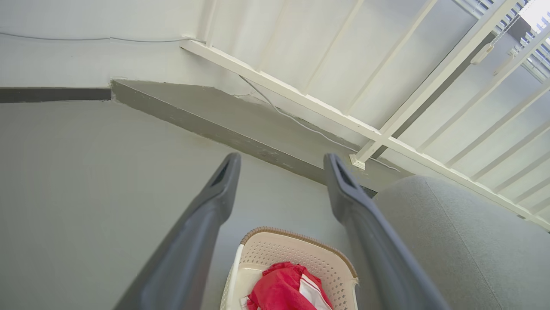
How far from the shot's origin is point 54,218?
402mm

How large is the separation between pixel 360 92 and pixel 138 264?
0.83m

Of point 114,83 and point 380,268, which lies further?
point 114,83

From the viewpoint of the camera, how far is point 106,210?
18.06 inches

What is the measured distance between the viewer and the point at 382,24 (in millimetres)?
824

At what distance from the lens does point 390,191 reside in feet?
2.09

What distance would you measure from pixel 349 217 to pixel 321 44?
3.116 ft

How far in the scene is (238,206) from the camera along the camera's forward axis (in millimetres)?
619

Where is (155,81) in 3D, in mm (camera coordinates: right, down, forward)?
(-426, -239, 746)

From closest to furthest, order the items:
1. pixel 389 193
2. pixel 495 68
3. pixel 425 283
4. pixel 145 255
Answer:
pixel 425 283 → pixel 145 255 → pixel 389 193 → pixel 495 68

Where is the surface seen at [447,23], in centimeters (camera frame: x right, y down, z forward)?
(68.5, -49.1, 78.4)

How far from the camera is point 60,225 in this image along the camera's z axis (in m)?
0.40

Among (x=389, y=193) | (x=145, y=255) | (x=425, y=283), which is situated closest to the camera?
(x=425, y=283)

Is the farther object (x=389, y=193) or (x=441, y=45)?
(x=441, y=45)

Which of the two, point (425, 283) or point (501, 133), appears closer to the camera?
point (425, 283)

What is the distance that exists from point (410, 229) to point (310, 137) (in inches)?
21.52

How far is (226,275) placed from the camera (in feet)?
1.54

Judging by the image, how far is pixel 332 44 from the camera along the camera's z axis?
0.68 metres

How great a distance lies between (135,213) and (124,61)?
0.47 meters

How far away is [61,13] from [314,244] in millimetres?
815

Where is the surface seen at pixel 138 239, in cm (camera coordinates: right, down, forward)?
(-29.5, 19.8, 44.6)

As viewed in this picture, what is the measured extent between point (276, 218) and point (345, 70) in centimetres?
71.7

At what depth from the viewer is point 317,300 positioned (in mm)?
443
